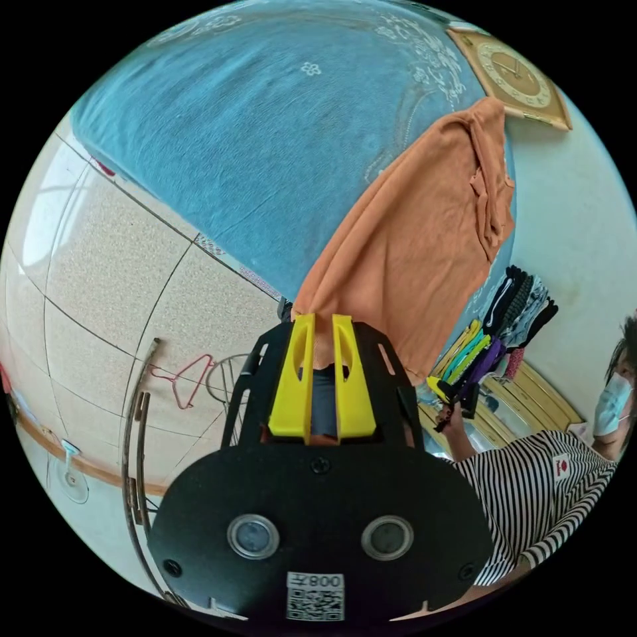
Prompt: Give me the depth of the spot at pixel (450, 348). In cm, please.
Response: about 107.2 cm

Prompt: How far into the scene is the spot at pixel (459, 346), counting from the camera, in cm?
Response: about 105.2 cm

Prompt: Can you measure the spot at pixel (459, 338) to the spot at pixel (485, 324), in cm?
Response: about 36.4 cm

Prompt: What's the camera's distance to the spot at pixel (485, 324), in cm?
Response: about 112.1 cm

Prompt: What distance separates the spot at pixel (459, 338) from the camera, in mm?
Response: about 1060 mm

